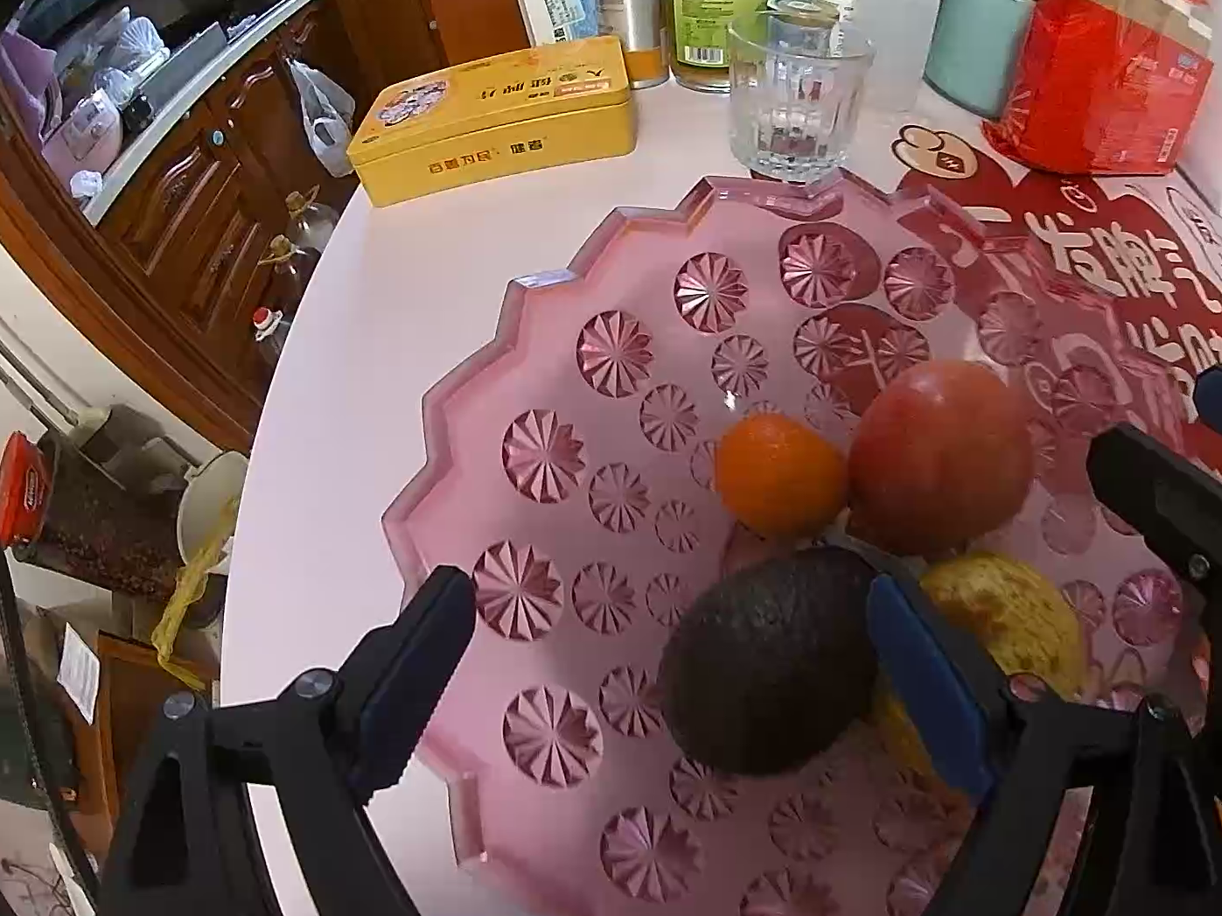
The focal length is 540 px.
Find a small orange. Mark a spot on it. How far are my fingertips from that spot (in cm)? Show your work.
Where the fingertips would meet: pixel (664, 569), depth ~ 13.1 cm
Small orange: pixel (782, 477), depth ~ 16.0 cm
Forward = object depth - fingertip depth = 16.0 - 13.1 = 2.9 cm
Right of the fingertips ~ 3.6 cm
Down from the fingertips ~ -2.0 cm
Straight-line distance = sqrt(forward**2 + right**2 + down**2) = sqrt(2.9**2 + 3.6**2 + (-2.0)**2) = 5.0 cm
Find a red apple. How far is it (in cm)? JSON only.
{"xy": [942, 449], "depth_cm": 14.0}
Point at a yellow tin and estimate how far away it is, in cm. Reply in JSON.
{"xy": [544, 106], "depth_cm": 26.7}
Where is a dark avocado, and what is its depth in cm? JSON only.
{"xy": [767, 670], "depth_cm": 11.8}
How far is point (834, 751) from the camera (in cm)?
14.4
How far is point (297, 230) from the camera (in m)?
1.033
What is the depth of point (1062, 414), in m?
0.171
